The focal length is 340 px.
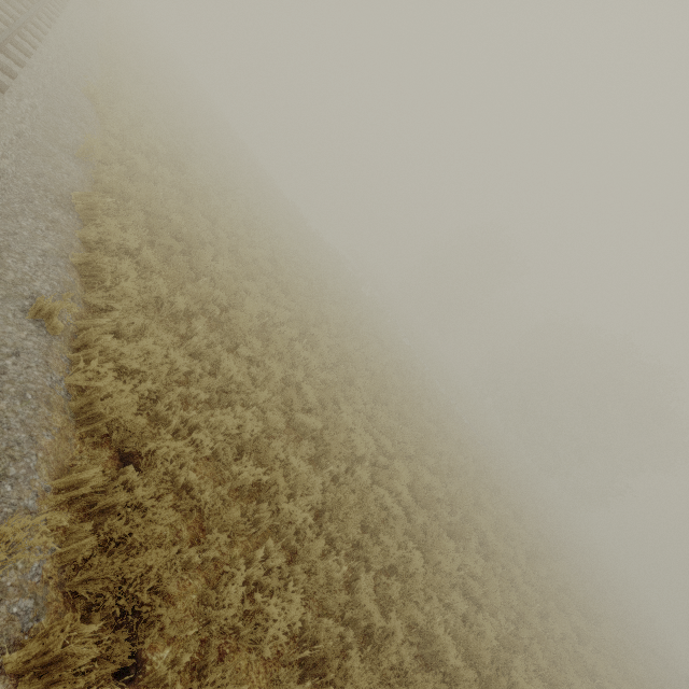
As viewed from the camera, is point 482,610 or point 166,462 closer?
point 166,462

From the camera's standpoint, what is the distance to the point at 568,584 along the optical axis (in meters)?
16.3

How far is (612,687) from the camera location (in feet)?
38.2

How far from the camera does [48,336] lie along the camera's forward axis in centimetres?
420

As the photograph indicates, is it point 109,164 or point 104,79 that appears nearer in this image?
point 109,164

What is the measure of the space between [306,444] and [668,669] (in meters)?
33.7

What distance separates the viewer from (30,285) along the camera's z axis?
4441 mm

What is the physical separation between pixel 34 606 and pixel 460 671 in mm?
6740

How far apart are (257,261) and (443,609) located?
11.7m

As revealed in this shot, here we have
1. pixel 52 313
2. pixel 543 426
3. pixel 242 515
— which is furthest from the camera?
pixel 543 426

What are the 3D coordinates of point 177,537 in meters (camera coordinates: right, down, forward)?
(-2.11, 2.43, 4.34)

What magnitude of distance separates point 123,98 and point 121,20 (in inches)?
754

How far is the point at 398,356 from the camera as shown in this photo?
2334 centimetres

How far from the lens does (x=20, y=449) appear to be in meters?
3.21

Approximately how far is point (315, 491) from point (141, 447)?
11.6 ft

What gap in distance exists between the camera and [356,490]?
757 cm

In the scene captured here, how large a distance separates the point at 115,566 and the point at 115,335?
352 cm

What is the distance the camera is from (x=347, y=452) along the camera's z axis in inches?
323

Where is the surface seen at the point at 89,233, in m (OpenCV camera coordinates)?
(-4.46, -1.95, 6.03)

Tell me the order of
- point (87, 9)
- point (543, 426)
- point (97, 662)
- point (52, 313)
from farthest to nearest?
1. point (543, 426)
2. point (87, 9)
3. point (52, 313)
4. point (97, 662)

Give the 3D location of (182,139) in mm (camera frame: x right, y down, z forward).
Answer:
(-7371, -9330, 15672)

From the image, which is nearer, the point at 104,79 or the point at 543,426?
the point at 104,79
